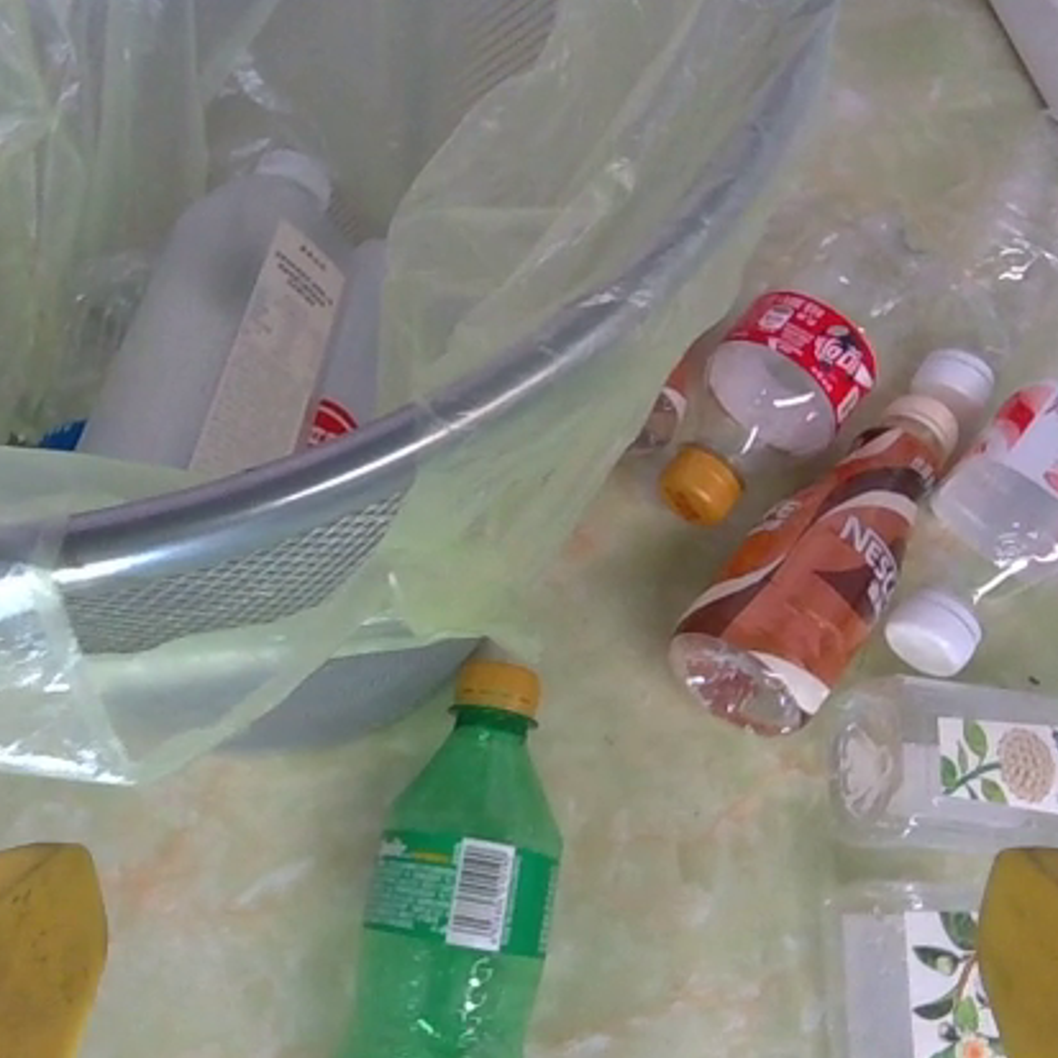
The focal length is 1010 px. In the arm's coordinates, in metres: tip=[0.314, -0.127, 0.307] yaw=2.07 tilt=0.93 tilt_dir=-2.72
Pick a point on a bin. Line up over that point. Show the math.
Bin: pixel (247, 500)
Where the gripper would land: (462, 919)
Gap right in the picture ~ -0.032 m
Gap up in the picture ~ 0.037 m
Picture right, in the arm's axes = (cos(yaw), sin(yaw)) = (cos(2.07), sin(2.07)) = (-0.479, 0.878)
Picture up, in the arm's axes = (-sin(yaw), cos(yaw)) = (-0.878, -0.479)
Move = gap right * picture right + gap up * picture up = -0.032 * (-0.479, 0.878) + 0.037 * (-0.878, -0.479) = (-0.017, -0.046) m
New position = tip + move = (0.314, -0.127) + (-0.017, -0.046) = (0.297, -0.173) m
Distance to move = sqrt((-0.017)**2 + (-0.046)**2) = 0.049 m
Lined up already (within 0.02 m)? 0.049 >= 0.02, so no
